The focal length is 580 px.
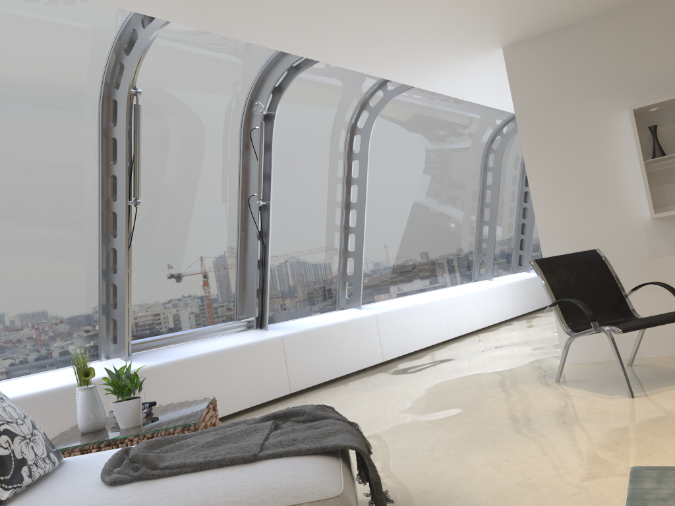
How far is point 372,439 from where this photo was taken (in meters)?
3.73

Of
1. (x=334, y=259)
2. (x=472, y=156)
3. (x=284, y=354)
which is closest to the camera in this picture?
(x=284, y=354)

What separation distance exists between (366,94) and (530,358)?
342cm

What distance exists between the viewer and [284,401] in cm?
569

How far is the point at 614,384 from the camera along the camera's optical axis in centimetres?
410

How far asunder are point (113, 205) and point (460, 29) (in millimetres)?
3162

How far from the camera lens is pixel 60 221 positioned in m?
4.57

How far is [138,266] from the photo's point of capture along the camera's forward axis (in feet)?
16.8

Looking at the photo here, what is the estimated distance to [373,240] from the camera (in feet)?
25.1

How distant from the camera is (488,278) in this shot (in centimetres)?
976

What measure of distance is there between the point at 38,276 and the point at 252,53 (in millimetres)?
2628

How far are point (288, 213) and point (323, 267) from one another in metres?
0.90

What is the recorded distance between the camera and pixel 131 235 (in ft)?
15.7

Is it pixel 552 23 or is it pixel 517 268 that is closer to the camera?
pixel 552 23

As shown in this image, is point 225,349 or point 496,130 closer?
point 225,349

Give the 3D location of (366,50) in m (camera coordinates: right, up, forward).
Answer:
(0.24, 1.69, 4.86)

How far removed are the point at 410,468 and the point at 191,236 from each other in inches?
129

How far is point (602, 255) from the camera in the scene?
4683 millimetres

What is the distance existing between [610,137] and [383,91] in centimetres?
264

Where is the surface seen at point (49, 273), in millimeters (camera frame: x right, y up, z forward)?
(-2240, -162, 4550)

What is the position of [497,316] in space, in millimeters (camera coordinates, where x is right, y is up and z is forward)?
(2517, -1002, 9204)

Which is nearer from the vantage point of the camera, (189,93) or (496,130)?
(189,93)

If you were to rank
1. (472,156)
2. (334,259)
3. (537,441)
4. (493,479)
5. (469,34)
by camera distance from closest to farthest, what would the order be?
(493,479), (537,441), (469,34), (334,259), (472,156)
